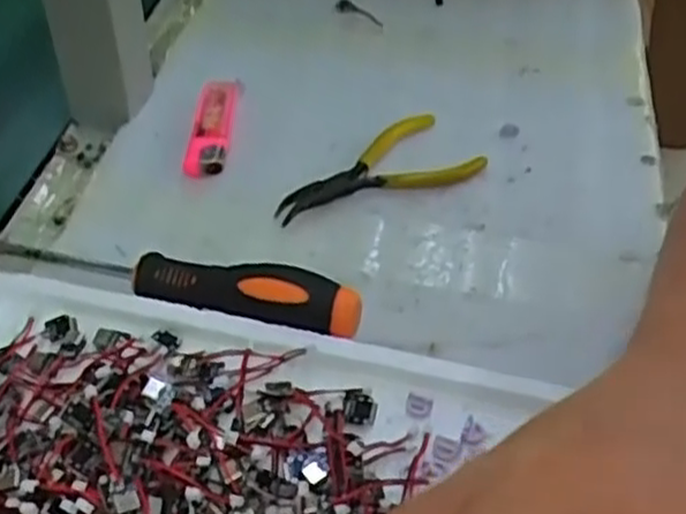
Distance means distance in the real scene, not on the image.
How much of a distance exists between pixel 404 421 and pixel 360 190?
0.150 metres

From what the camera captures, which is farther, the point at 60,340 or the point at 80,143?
the point at 80,143

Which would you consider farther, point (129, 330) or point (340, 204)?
point (340, 204)

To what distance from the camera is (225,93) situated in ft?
1.552

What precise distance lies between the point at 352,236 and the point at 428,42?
213mm

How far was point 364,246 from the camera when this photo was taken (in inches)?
16.14

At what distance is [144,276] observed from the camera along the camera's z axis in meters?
0.369

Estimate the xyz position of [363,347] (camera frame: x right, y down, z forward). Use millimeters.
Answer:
(9, 37, 338)

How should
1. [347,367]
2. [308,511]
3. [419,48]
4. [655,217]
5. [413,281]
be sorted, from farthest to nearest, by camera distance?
[419,48] > [655,217] > [413,281] > [347,367] > [308,511]

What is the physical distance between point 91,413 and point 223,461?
5.2 cm

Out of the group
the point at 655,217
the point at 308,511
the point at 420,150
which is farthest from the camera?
the point at 420,150

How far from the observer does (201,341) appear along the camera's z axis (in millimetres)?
347

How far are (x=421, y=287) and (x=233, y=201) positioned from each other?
113 mm

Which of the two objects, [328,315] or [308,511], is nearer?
[308,511]

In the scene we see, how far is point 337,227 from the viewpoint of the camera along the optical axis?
419 mm

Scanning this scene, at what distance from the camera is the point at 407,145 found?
486mm

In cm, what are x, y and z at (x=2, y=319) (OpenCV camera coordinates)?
(-14.9, 2.7, 35.1)

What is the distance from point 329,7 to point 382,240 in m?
0.249

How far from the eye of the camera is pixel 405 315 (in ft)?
1.250

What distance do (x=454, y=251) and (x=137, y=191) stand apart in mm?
167

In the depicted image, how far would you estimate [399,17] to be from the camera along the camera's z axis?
0.623 meters

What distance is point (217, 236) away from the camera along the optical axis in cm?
41.5

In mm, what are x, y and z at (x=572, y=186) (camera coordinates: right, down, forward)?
(125, -39, 452)
